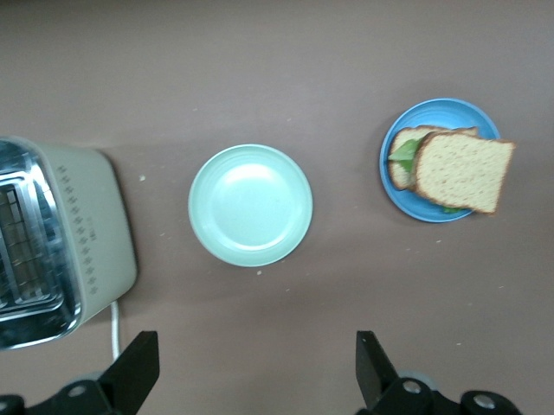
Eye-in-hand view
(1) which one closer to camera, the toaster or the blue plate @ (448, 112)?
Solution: the toaster
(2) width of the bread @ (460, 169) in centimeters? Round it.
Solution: roughly 14 cm
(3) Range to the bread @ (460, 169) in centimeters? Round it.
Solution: roughly 50 cm
